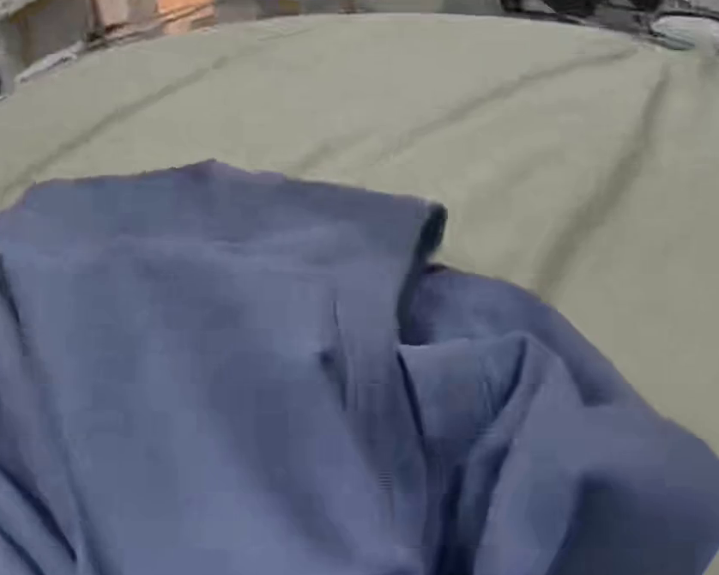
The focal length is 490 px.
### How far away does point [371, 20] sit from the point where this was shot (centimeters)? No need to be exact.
69

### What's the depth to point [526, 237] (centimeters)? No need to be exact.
21

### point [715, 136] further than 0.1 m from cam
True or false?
True

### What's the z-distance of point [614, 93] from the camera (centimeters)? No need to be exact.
36

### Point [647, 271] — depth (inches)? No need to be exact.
7

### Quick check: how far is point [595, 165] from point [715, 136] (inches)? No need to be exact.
6

